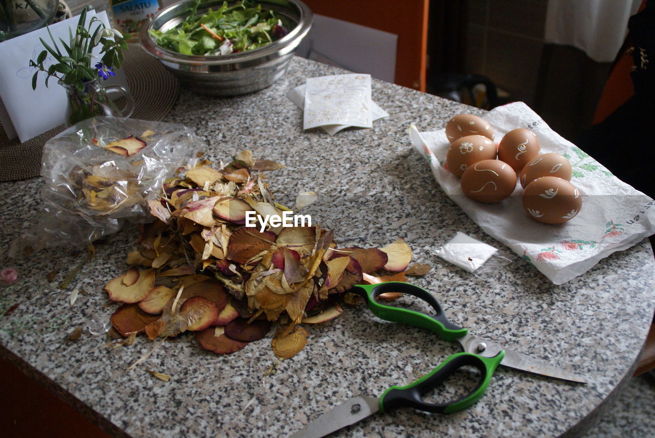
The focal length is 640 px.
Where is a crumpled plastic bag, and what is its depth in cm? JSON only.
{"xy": [103, 178], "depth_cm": 67.3}
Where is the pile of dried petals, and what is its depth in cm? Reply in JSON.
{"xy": [238, 266], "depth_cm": 61.3}
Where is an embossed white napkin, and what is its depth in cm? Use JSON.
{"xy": [335, 128], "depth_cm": 80.2}
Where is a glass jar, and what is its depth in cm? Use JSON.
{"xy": [95, 101], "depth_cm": 76.9}
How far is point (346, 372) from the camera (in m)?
0.551
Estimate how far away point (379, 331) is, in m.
0.580
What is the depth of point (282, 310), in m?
0.585
